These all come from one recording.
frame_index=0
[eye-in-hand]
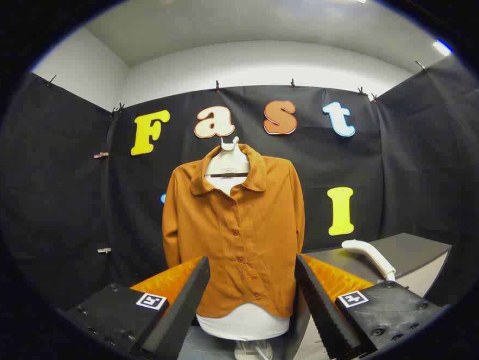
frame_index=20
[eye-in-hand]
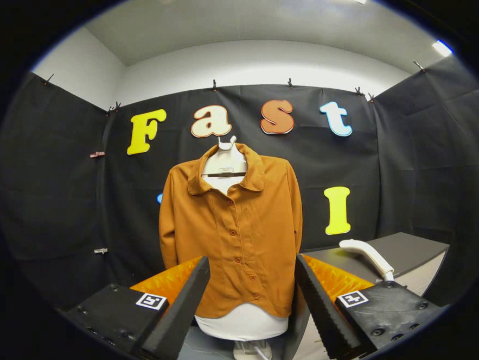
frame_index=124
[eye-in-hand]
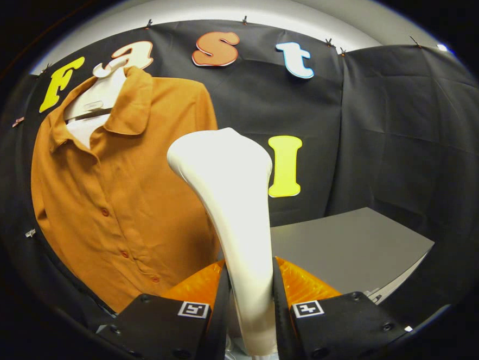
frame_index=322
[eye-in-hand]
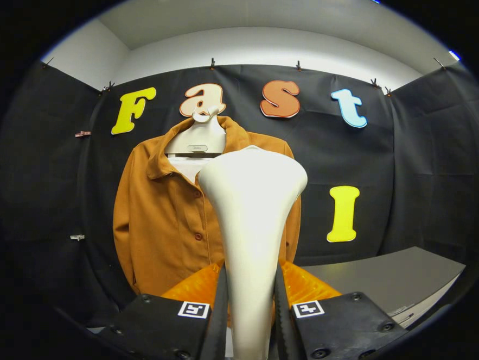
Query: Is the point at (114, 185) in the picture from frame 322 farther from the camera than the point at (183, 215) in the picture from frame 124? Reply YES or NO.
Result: YES
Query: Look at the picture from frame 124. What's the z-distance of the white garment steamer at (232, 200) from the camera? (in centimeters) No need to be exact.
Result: 11 cm
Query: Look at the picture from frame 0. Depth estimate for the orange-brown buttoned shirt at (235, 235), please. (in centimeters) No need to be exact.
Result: 48 cm
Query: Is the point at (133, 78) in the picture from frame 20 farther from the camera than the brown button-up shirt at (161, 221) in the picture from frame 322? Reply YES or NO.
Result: YES
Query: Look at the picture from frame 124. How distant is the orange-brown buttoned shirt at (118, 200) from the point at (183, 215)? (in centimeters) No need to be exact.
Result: 12 cm
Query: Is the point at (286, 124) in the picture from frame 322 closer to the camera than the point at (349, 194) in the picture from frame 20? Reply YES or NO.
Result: YES
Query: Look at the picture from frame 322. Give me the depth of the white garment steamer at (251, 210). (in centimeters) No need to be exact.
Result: 12 cm
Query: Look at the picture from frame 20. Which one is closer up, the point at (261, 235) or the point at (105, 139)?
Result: the point at (261, 235)
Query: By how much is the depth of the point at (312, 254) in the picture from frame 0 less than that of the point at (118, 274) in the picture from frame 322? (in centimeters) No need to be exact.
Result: 29 cm
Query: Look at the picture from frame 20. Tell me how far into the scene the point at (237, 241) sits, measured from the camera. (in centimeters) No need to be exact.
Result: 48 cm
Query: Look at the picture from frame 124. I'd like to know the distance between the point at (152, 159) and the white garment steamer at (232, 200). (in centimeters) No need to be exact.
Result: 20 cm
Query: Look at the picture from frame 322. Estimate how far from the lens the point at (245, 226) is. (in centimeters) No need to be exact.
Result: 11 cm
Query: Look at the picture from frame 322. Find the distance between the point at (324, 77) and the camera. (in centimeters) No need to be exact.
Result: 81 cm
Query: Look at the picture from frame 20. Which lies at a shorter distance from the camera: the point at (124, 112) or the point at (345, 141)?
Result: the point at (345, 141)
